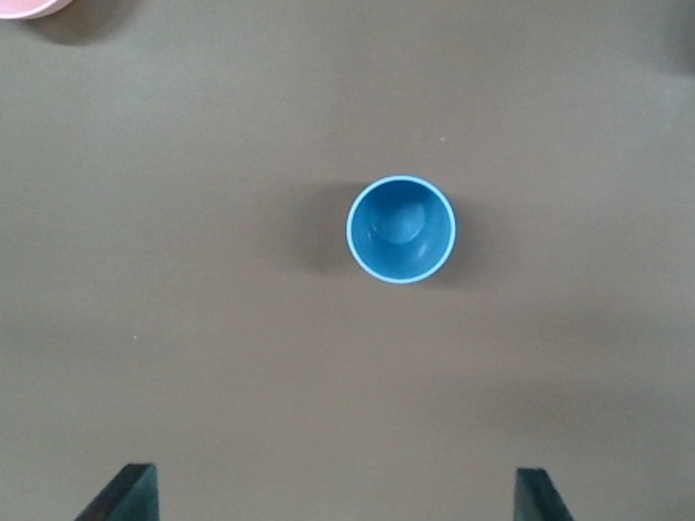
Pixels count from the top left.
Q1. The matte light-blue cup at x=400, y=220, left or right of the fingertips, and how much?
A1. That's 3.1cm to the right.

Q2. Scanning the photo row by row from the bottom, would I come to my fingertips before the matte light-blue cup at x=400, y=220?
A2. Yes.

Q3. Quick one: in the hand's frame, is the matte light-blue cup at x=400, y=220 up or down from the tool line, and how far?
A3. It's 5.2cm up.

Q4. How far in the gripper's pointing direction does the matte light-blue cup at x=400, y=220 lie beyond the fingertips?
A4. 38.8cm from the fingertips.

